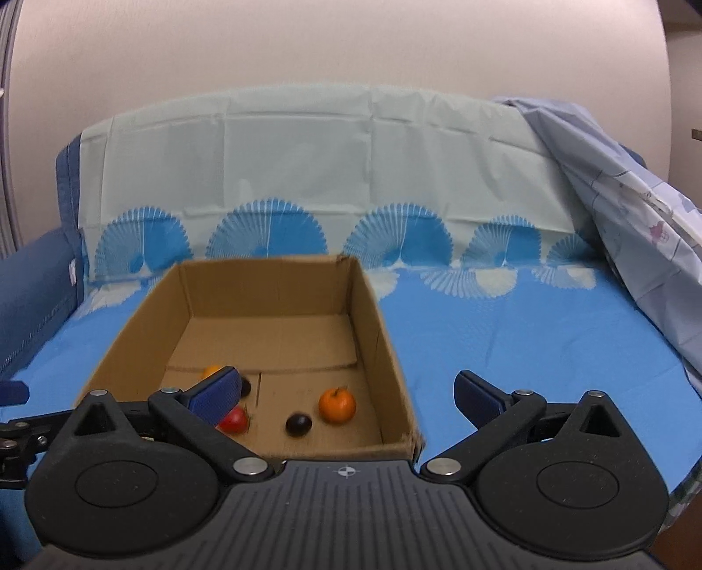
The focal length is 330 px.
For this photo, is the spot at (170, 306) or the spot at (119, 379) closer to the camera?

spot at (119, 379)

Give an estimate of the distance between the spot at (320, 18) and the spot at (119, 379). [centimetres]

93.3

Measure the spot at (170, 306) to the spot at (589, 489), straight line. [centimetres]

49.8

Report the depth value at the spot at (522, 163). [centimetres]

73.4

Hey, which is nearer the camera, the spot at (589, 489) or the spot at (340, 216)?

spot at (589, 489)

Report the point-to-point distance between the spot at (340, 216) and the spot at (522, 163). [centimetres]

51.3

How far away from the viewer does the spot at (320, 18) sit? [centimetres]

65.3

